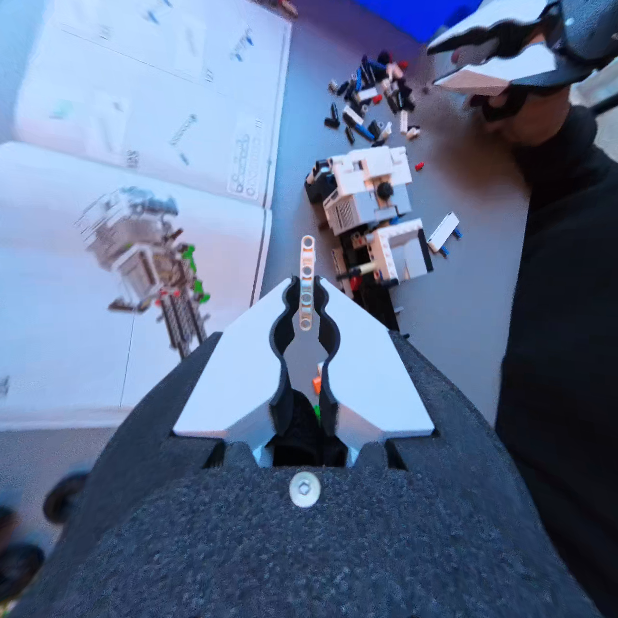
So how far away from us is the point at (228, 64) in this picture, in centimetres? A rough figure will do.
Somewhere near 23 centimetres.
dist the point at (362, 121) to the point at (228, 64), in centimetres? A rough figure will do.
It's about 14 centimetres.
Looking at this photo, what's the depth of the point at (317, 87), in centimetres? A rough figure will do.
I'd estimate 26 centimetres.
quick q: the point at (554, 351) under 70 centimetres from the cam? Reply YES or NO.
YES
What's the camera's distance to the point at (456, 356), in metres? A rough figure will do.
Depth: 0.33 metres.
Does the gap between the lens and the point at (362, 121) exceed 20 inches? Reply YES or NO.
NO
